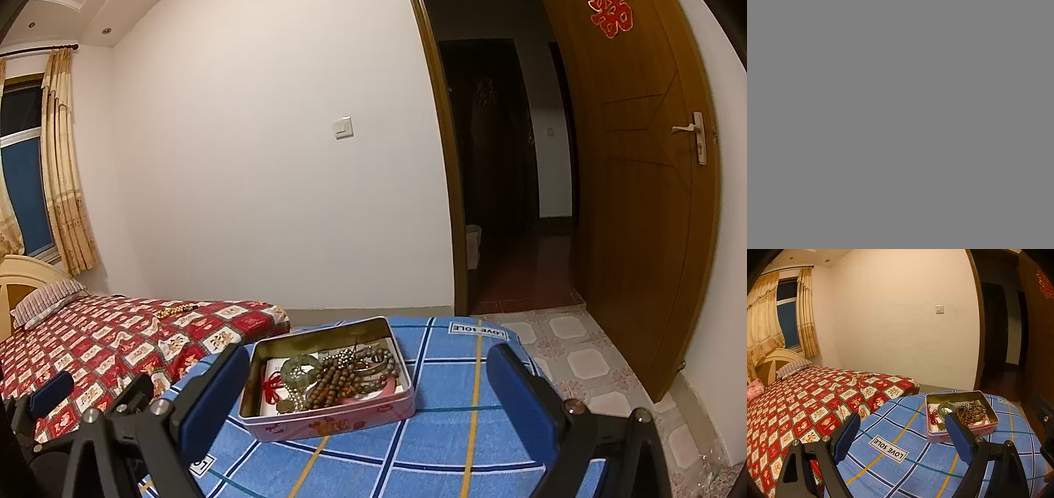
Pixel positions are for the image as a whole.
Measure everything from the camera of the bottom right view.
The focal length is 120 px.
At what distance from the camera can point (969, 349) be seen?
1127mm

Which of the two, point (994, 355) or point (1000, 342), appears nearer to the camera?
point (1000, 342)

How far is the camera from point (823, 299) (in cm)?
152.1

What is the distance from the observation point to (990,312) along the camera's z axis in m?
1.776

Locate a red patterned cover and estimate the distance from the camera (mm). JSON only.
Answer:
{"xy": [804, 403], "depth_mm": 485}

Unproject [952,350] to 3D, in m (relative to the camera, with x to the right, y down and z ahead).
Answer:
(0.577, -0.261, 1.227)

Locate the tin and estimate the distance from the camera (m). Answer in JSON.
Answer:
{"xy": [985, 431], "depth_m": 0.223}

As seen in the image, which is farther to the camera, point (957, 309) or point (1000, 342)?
point (1000, 342)

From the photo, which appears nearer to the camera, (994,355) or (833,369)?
(833,369)

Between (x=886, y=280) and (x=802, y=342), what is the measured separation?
1.613 m

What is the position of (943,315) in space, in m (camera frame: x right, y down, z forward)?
(0.465, -0.631, 1.124)

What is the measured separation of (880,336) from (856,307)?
65.0 centimetres

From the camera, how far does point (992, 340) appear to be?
2.024 metres

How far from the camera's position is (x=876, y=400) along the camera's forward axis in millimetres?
463

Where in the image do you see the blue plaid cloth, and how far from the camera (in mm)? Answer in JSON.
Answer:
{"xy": [920, 464], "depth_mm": 199}

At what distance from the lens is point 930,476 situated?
0.167 meters

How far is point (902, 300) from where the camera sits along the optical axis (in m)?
1.244

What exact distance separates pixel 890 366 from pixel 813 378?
1035 mm

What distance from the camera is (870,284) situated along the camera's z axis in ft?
4.265

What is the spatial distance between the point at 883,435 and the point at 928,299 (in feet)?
4.437
